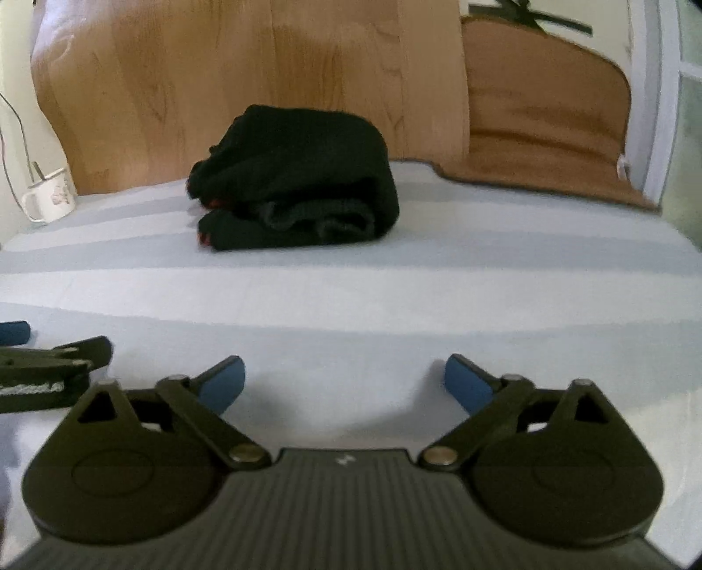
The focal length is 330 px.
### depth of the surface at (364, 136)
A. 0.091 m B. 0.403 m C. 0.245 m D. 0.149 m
C

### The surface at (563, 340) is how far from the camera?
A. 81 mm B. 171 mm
B

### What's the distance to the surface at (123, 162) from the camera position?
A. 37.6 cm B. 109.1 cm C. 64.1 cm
A

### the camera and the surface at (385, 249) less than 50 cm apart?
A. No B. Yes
B

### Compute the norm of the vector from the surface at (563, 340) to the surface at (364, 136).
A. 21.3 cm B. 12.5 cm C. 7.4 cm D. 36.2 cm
A

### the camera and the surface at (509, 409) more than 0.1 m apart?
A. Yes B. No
B

